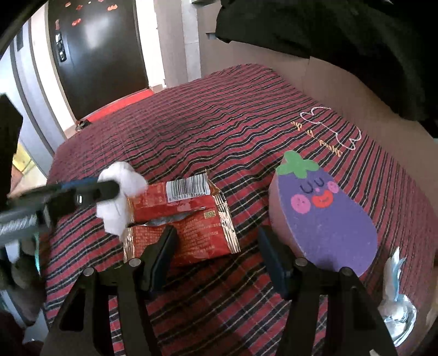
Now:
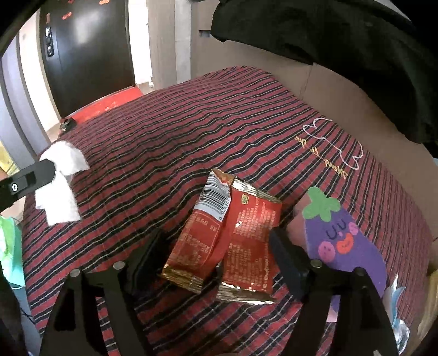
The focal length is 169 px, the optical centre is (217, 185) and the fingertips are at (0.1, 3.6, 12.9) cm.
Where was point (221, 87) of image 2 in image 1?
[226, 83]
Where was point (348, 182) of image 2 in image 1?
[343, 159]
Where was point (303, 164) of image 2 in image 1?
[296, 143]
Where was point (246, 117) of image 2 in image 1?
[247, 107]
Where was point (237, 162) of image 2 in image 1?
[235, 140]
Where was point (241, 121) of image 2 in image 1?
[242, 110]
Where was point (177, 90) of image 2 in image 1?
[186, 87]
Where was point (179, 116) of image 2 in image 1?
[188, 108]
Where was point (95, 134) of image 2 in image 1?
[114, 125]
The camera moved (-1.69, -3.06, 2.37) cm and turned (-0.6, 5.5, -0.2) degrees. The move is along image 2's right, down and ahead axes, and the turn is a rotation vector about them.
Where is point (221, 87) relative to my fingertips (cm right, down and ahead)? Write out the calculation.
Match in image 1: (226, 83)
Lens distortion: too large to triangulate
Depth ≈ 27.8 cm
Right of the camera ≈ 0.6 cm
Down from the camera ≈ -18.4 cm
From the fingertips = (right, down, depth) - fingertips = (0.6, -18.4, 27.8) - (0.1, 3.6, 12.9) = (0.5, -22.0, 14.9) cm
Between the fingers? no
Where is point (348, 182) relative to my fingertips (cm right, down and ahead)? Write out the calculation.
Match in image 1: (343, 159)
Lens distortion: too large to triangulate
Depth ≈ 16.0 cm
Right of the camera ≈ 15.9 cm
Down from the camera ≈ -0.4 cm
From the fingertips = (right, down, depth) - fingertips = (15.9, -0.4, 16.0) - (0.1, 3.6, 12.9) = (15.8, -4.0, 3.1) cm
Between the fingers? no
